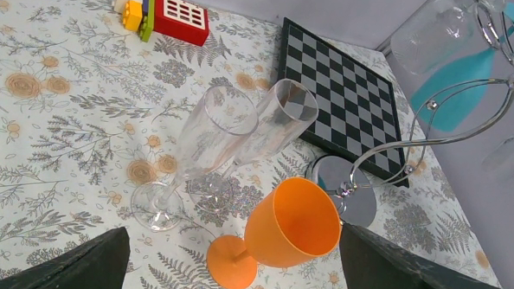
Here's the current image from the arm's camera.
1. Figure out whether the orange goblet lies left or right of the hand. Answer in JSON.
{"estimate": "right"}
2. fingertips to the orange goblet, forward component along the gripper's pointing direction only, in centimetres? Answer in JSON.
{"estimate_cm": 15.7}
